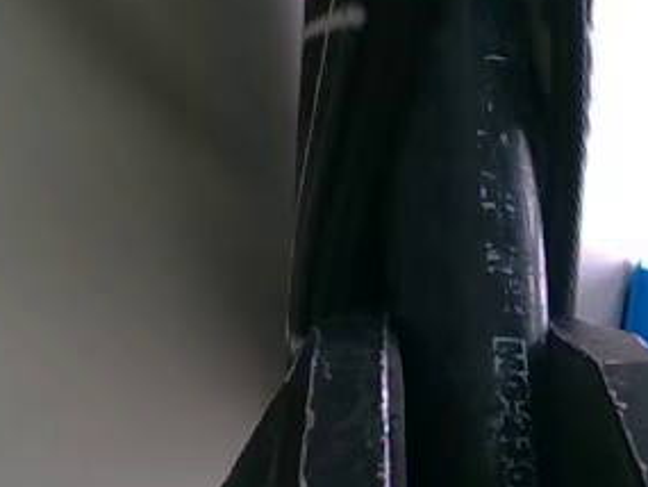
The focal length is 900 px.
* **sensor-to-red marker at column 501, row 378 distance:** 3.3 inches
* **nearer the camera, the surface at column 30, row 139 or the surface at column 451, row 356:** the surface at column 451, row 356
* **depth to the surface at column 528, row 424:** 3.2 inches
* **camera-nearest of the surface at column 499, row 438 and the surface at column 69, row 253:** the surface at column 499, row 438
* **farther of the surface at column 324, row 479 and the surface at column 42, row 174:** the surface at column 42, row 174
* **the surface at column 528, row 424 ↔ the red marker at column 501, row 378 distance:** 0.2 inches
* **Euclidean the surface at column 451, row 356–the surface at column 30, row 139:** 2.7 inches
